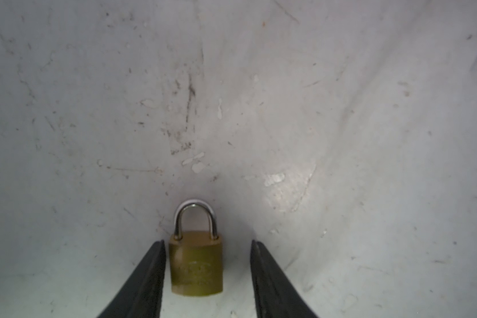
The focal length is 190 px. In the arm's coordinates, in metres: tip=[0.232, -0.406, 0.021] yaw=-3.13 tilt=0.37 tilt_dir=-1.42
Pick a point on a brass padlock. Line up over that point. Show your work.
Brass padlock: pixel (196, 261)
Going straight down, the gripper lands at: (208, 255)
Error right in the picture: about -0.006 m
Error up in the picture: about 0.001 m
Picture right, in the arm's axes = (cos(yaw), sin(yaw)) = (cos(-3.13), sin(-3.13)) = (-1.000, -0.012)
Picture up, in the arm's axes = (-sin(yaw), cos(yaw)) = (0.012, -1.000)
Move = error right * picture right + error up * picture up = -0.006 * (-1.000, -0.012) + 0.001 * (0.012, -1.000) = (0.006, -0.001) m
Goal = tip + move = (0.232, -0.406) + (0.006, -0.001) = (0.238, -0.407) m
Length of the move = sqrt(0.006^2 + (-0.001)^2) = 0.006 m
Already lined up (within 0.02 m)? 0.006 < 0.02, so yes
